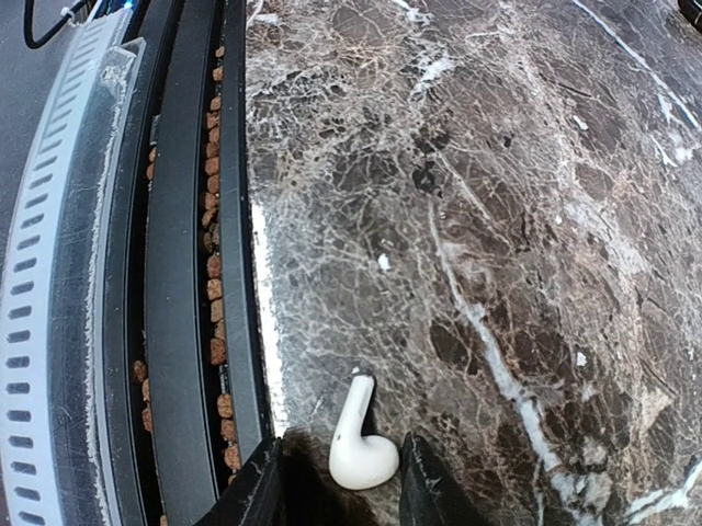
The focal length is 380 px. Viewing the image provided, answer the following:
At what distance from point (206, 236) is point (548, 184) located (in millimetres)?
125

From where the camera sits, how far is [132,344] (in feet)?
0.383

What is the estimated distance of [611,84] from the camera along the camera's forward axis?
134 millimetres

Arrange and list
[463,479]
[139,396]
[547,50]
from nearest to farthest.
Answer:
[463,479] < [139,396] < [547,50]

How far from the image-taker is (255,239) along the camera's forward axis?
122mm

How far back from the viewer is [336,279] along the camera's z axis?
0.115 m

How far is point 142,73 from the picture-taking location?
0.513ft

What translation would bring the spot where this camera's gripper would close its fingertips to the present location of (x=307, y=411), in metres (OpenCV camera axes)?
(-0.010, -0.009, 0.010)

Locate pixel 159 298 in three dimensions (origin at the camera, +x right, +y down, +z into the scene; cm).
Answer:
(-6.2, 1.2, 11.9)

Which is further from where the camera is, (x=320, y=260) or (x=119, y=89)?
(x=119, y=89)

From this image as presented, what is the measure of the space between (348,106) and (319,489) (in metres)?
0.133

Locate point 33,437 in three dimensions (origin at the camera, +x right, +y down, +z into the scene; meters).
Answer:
(-0.120, 0.068, 0.102)

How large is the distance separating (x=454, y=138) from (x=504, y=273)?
0.053 metres

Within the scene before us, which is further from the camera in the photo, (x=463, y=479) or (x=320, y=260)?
(x=320, y=260)

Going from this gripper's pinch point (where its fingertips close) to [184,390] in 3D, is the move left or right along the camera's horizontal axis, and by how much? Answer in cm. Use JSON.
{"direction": "left", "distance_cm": 5.0}

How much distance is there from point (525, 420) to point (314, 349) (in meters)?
0.068

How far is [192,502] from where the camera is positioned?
0.314ft

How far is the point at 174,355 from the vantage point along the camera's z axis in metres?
0.112

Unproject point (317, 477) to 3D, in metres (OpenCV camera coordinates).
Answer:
(-0.007, 0.061, 0.097)

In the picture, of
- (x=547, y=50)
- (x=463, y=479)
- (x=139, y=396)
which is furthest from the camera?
(x=547, y=50)

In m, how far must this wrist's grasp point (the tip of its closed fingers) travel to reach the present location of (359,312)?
0.042

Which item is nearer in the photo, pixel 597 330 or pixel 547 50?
pixel 597 330

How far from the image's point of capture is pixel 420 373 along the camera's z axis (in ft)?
0.341

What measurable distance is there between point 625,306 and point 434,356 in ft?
0.234

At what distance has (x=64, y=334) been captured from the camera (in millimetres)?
114

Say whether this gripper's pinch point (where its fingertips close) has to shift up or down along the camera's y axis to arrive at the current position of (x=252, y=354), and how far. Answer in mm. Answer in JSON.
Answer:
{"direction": "up", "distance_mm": 24}

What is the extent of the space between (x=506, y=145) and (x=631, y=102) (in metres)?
0.083
